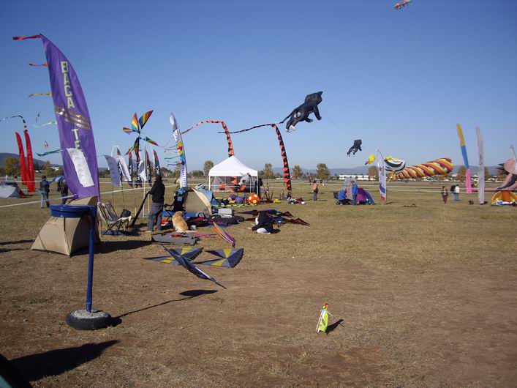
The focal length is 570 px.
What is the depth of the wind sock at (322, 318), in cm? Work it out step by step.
Edges: (328, 303), (320, 332)
Physical size ≈ 33.1 cm
Apparent size = √((328 − 320)² + (332 − 303)²) = 30 px
Depth = focal length × physical size / apparent size = 570 × 33.1 / 30 = 628.9 cm
